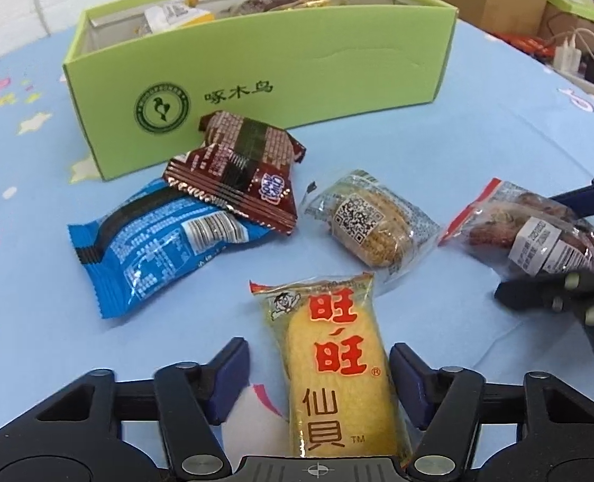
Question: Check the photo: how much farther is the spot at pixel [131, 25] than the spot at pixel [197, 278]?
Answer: 11.0 cm.

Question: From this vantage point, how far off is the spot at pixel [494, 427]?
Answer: 13.4 cm.

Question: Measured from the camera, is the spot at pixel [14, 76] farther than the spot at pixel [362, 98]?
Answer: Yep.

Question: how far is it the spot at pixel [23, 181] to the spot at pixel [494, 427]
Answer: 34.0 cm.

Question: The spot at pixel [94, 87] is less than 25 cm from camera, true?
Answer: Yep.

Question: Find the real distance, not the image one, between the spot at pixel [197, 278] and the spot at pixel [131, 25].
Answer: 26.6 cm.

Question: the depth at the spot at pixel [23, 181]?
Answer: 25.1 cm.

